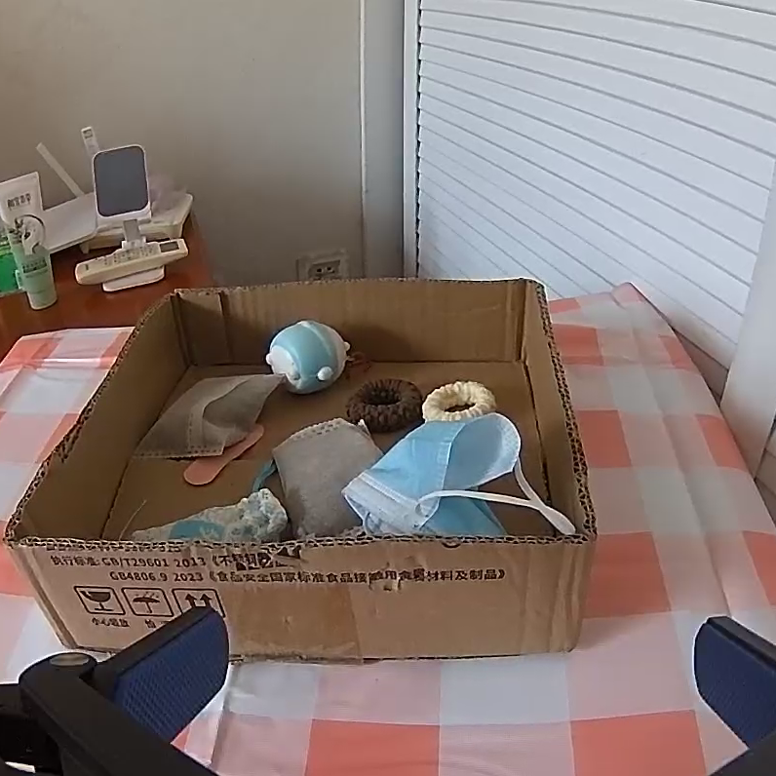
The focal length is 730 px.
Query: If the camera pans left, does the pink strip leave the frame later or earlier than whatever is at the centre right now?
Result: later
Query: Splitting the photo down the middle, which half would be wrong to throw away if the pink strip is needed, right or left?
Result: left
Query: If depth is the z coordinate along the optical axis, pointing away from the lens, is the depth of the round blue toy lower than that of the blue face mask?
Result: no
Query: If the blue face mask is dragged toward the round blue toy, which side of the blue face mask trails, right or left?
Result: right
